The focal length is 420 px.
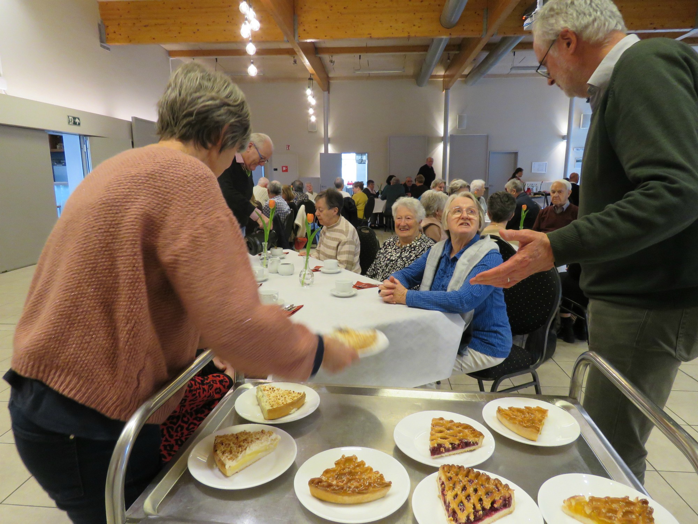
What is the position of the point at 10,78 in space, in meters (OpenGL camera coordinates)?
(-5.09, 2.76, -6.33)

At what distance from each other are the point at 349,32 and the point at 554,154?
800 centimetres

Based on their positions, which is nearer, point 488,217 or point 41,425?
point 41,425

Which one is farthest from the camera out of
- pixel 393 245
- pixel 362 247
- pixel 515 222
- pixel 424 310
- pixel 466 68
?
pixel 466 68

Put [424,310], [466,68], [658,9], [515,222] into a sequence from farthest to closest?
[466,68] > [658,9] > [515,222] > [424,310]

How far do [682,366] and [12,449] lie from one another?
4664 mm

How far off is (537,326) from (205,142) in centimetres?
206

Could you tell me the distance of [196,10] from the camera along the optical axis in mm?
7918

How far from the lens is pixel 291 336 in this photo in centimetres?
76

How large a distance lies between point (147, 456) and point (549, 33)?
1.58 meters

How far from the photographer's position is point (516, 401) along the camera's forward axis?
110 cm

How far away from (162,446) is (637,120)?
61.9 inches

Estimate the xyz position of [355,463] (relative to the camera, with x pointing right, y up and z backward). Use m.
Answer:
(0.01, -0.41, -0.85)

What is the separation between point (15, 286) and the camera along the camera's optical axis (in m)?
5.46

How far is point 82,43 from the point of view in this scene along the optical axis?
25.4 feet

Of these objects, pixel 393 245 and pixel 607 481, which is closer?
pixel 607 481

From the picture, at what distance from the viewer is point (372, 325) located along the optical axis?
186 cm

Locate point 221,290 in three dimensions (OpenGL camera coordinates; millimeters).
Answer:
(-209, -47, -690)

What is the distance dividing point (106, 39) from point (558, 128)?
11.7 meters

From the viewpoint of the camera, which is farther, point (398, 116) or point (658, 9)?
point (398, 116)

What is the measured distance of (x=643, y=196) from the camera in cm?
98

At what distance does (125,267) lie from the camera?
716mm

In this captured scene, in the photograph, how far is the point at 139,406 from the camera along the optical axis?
0.79 meters
